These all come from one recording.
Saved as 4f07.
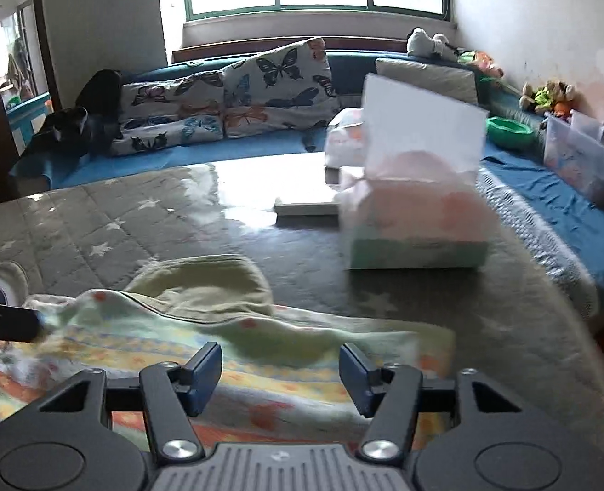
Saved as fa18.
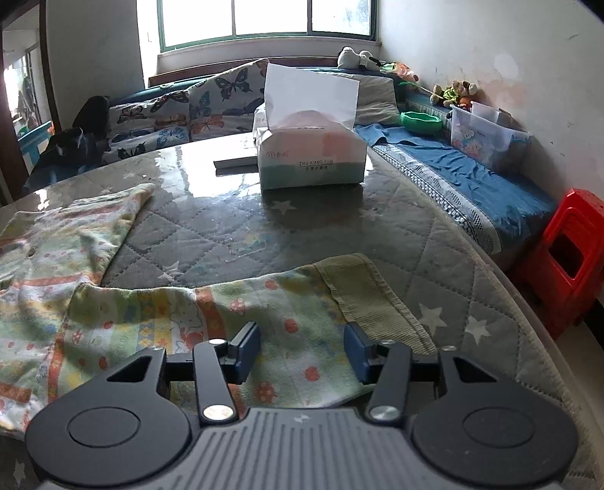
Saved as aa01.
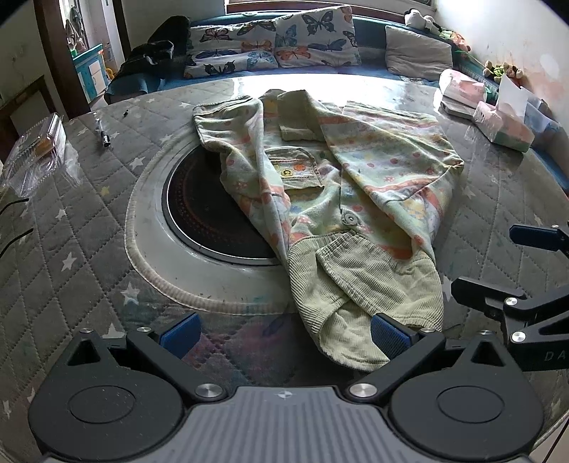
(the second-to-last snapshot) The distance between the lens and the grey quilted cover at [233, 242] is 24.7 cm.
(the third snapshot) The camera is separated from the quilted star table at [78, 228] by 24.6 cm.
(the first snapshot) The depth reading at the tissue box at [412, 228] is 24.2 cm.
